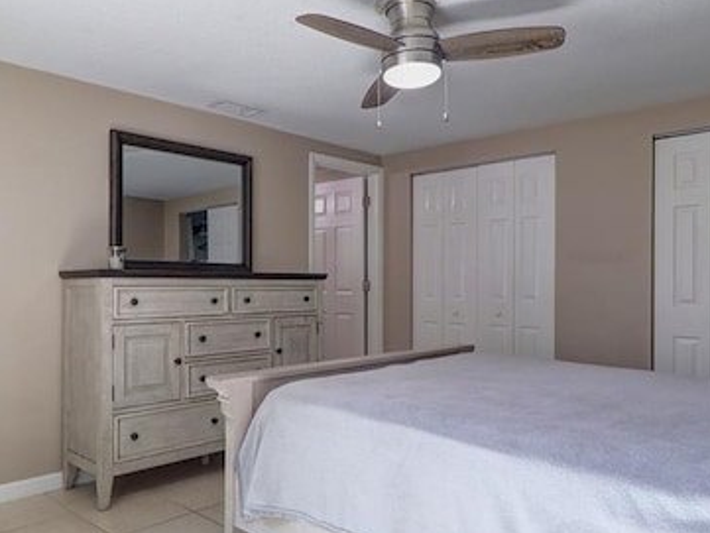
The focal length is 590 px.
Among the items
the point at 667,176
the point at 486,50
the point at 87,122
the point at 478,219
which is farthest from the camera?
the point at 478,219

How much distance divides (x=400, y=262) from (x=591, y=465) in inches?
148

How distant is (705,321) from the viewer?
3.63 meters

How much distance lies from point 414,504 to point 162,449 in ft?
6.14

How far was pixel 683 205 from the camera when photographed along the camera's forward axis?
3729 millimetres

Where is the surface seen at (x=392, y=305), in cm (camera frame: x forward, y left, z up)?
(506, -31, -34)

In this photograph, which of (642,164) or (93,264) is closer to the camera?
(93,264)

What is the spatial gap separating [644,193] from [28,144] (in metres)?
3.59

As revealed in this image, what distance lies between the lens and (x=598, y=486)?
1252mm

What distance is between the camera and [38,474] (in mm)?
2897

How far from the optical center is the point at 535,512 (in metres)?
1.31

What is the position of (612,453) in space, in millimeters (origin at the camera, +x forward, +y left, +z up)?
(1368, -583, -428)

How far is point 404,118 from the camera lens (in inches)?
159

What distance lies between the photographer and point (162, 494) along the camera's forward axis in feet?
9.57

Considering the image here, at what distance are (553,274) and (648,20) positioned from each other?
1932mm

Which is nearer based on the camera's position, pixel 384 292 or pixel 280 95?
pixel 280 95

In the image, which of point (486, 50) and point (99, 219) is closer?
point (486, 50)

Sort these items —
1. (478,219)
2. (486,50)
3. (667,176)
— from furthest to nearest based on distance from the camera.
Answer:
(478,219), (667,176), (486,50)

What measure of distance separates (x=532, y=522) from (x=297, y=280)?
8.47 ft

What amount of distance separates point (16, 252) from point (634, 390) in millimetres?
2862

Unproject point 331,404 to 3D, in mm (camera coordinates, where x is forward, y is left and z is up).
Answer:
(1822, 77, -433)

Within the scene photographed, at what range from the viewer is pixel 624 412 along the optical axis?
179 centimetres

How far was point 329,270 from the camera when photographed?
17.8ft
